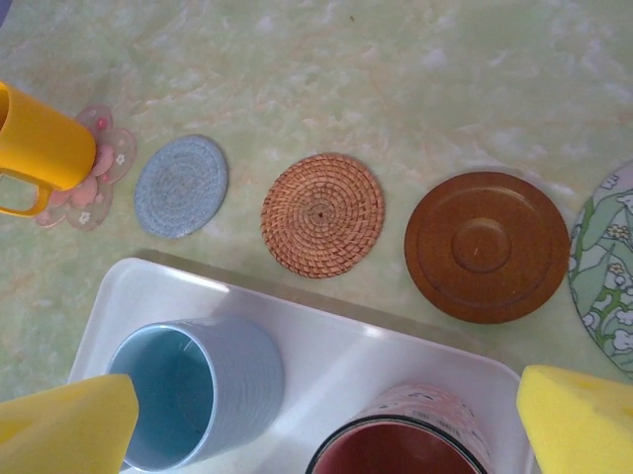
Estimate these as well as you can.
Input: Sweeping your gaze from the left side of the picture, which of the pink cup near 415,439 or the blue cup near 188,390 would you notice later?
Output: The pink cup
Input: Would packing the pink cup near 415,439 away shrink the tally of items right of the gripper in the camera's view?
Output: Yes
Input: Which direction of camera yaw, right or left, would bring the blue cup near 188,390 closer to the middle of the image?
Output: Left
